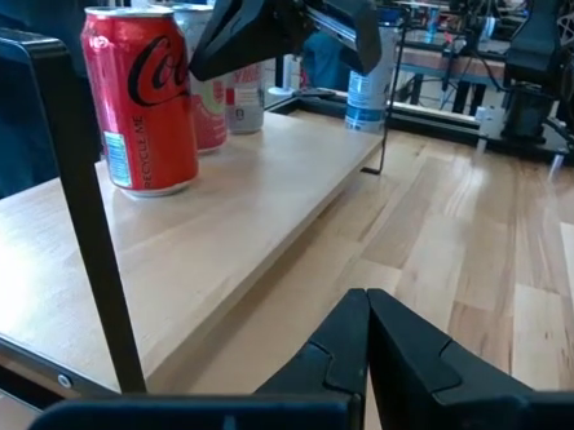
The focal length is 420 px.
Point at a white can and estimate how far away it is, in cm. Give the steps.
Pixel: (369, 89)
Opposite edges: (350, 73), (391, 81)
Apparent size = √((391 - 350)² + (81 - 73)²) = 42 px
True size ≈ 5.7 cm
Distance = focal length · true size / apparent size = 420 · 5.7 / 42 = 57.0 cm
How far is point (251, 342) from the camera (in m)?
0.261
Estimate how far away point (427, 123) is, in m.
0.669
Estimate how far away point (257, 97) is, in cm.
44.4
